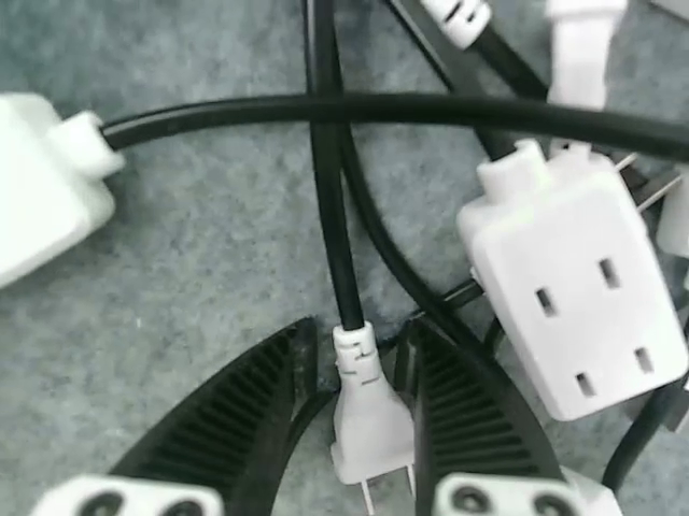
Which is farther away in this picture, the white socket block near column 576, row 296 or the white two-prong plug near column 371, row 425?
The white two-prong plug is deeper.
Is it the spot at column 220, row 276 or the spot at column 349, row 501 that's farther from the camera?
The spot at column 349, row 501 is the farther one.
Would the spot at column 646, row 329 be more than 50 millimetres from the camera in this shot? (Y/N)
Y
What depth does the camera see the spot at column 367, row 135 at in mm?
That's 111 millimetres.
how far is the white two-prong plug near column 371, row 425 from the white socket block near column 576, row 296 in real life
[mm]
Just about 57 millimetres.
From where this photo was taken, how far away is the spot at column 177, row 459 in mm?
Roughly 82 millimetres from the viewpoint.
